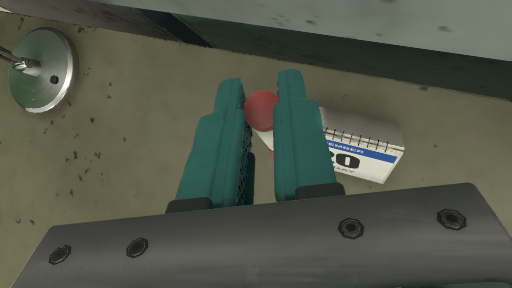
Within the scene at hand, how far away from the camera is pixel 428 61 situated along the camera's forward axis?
533 millimetres

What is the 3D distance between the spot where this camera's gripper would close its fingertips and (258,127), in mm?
20

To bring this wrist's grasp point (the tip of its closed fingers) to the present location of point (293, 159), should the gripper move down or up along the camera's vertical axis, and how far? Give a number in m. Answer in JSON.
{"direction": "down", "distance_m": 0.025}

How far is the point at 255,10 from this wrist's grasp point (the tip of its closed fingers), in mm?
259

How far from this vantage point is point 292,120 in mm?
108

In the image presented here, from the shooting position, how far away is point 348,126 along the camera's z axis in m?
0.359

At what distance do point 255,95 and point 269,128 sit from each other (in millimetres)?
16

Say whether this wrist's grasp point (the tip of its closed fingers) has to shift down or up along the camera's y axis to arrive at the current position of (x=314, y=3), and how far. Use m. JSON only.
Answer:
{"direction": "up", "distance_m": 0.118}

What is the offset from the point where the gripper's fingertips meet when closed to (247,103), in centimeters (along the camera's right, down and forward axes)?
(-0.8, 0.3, -1.2)

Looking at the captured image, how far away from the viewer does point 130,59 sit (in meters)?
0.570

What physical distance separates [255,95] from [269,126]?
0.015m

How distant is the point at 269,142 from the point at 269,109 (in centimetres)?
4.3

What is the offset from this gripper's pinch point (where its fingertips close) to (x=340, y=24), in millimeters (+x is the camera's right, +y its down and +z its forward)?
(89, -110, 198)

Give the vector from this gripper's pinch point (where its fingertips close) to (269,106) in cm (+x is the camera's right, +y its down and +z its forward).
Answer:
(0.2, 0.5, -1.4)

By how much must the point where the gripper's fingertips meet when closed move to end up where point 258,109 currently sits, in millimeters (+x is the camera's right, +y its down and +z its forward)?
(-3, 6, -14)

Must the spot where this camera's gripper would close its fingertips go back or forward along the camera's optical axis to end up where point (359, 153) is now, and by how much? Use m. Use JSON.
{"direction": "forward", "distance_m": 0.192}

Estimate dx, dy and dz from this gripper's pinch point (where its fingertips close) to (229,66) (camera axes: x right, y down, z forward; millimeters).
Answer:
(-46, -103, 357)

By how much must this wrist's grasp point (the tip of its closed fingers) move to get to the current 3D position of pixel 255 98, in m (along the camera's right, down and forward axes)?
(-0.004, 0.001, -0.013)

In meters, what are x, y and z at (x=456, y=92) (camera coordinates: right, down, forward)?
(0.257, -0.066, 0.410)

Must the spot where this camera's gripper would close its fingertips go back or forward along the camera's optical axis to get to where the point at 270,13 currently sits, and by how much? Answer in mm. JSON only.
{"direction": "forward", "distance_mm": 219}
